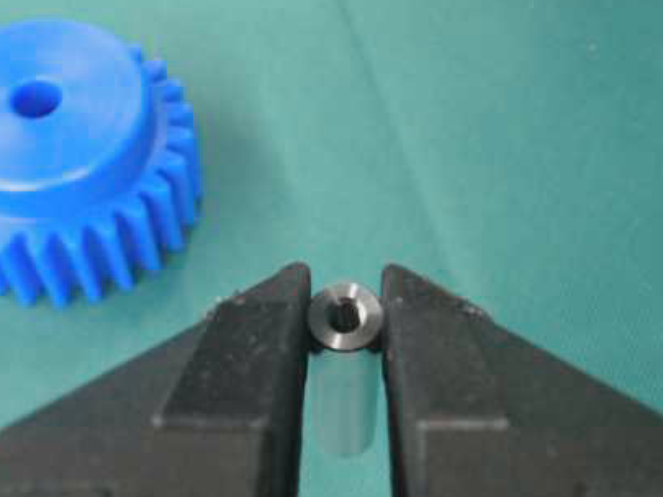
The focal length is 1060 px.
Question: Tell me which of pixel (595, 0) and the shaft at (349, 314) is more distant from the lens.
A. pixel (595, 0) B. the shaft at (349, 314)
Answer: A.

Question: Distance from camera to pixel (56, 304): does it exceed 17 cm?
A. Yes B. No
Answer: A.

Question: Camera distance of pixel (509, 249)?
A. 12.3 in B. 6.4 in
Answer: A.

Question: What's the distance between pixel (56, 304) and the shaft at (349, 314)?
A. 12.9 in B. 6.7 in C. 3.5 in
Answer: B.

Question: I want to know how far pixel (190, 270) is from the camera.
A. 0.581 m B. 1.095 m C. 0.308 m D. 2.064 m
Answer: C.

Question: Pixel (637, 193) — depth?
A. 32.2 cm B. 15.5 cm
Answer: A.

